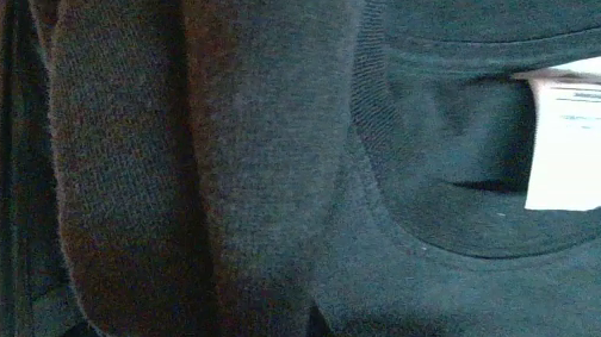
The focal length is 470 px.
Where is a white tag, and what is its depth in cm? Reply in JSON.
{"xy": [574, 143], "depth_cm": 12.8}
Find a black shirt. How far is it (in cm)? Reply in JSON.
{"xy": [433, 310], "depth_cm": 15.0}
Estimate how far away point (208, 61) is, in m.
0.06
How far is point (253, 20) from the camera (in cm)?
6.2
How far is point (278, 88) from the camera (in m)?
0.06
